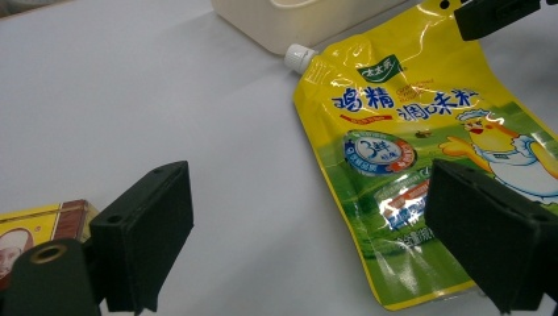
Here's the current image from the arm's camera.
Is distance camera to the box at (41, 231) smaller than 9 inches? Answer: Yes.
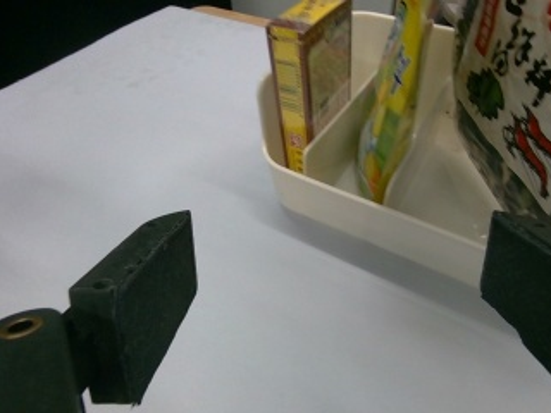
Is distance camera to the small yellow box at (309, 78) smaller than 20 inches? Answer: Yes.
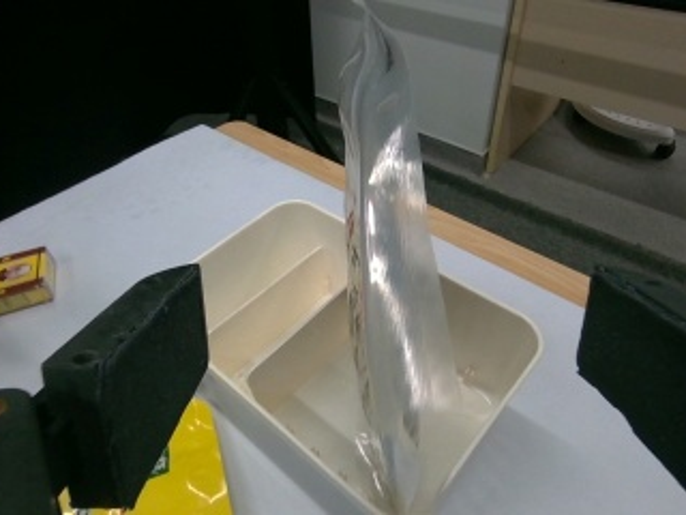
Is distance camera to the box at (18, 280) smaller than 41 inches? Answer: Yes.
